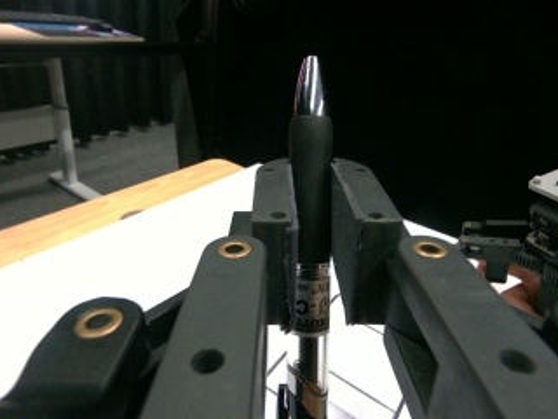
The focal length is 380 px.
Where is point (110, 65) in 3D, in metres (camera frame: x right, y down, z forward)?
(-1.005, -0.861, 2.251)

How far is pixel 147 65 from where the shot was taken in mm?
2468

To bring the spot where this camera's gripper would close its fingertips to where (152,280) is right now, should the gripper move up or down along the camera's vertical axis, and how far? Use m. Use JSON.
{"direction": "down", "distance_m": 0.065}

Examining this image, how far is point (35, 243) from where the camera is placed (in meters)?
0.431

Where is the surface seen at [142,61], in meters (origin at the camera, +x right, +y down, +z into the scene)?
(-0.882, -0.951, 2.430)

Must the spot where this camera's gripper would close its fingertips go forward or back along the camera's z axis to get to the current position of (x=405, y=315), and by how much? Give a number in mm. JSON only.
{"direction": "back", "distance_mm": 36}

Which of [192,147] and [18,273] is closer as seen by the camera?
[18,273]

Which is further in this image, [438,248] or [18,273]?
[18,273]

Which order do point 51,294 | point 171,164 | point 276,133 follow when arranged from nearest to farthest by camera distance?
point 51,294, point 276,133, point 171,164

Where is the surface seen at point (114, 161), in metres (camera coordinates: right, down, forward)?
(-0.914, -0.267, 2.098)

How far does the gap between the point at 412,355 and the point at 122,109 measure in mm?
2650

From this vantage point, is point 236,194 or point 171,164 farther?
point 171,164

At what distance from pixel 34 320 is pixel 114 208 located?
0.733ft

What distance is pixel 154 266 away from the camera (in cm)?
40.0

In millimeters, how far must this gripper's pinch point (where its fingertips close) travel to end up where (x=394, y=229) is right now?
34

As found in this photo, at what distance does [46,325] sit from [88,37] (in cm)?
106.0

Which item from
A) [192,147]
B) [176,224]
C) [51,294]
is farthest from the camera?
[192,147]

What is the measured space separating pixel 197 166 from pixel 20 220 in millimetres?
1212

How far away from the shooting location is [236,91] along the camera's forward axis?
1.188m

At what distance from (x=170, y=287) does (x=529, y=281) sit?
33.5 cm

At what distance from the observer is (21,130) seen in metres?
1.566

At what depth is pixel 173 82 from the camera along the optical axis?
1478 millimetres

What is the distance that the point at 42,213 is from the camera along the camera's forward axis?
1.568 meters

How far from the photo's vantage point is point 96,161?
2073mm

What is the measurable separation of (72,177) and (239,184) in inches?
57.07

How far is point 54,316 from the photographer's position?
32.5cm

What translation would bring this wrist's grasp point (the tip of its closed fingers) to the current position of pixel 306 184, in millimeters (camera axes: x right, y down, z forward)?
(-3, -14, 3)
